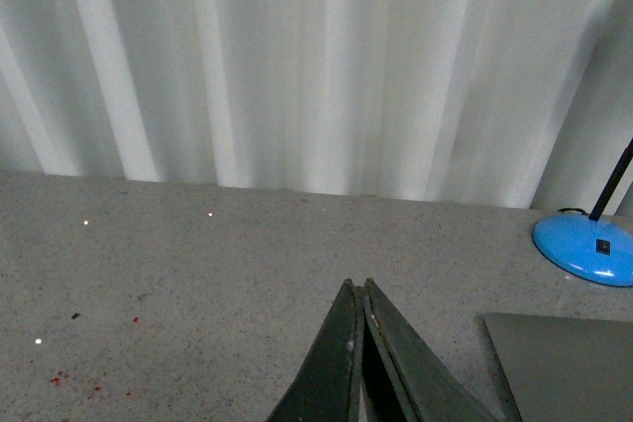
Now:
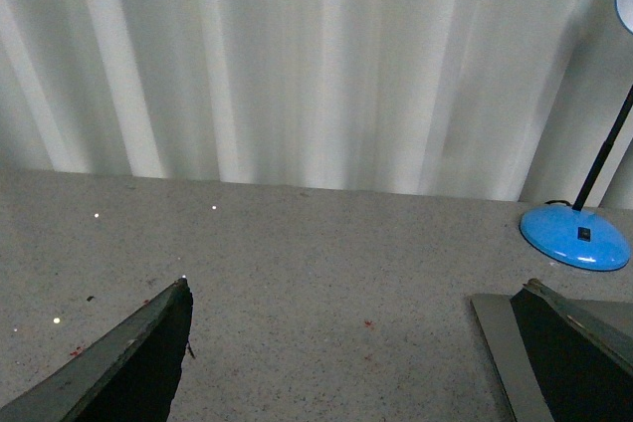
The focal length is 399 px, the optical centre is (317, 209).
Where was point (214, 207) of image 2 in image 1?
[210, 214]
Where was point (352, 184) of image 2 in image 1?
[356, 190]
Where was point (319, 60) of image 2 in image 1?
[322, 59]
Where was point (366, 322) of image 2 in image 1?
hidden
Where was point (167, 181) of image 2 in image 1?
[162, 185]
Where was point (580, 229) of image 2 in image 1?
[599, 241]
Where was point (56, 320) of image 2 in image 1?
[37, 341]
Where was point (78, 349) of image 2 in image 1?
[61, 375]
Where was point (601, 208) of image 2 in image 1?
[617, 216]
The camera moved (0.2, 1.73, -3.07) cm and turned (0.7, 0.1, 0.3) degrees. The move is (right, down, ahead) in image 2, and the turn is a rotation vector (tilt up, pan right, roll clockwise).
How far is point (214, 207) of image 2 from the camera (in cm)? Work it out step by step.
In image 1: (210, 214)
Lens distortion: small
Corrected for the turn = (210, 214) rotated by (-0.7, -0.1, -0.3) degrees = (209, 219)
Disparity in y = 219 - 207 = 12 px
Pixels from centre = 219 - 209 = 10 px
Depth = (focal length × move down - pixels from centre × move ahead) / disparity = (399 × 1.73 - 10 × (-3.07)) / 12 = (690.27 - (-30.7)) / 12 = 720.97 / 12 = 60.1 cm
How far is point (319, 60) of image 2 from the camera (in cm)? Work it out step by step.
In image 1: (322, 59)
Lens distortion: small
Corrected for the turn = (322, 59) rotated by (-0.7, -0.1, -0.3) degrees = (321, 65)
Disparity in y = 65 - 60 = 5 px, too small to triangulate
Depth ≈ 54.0 cm
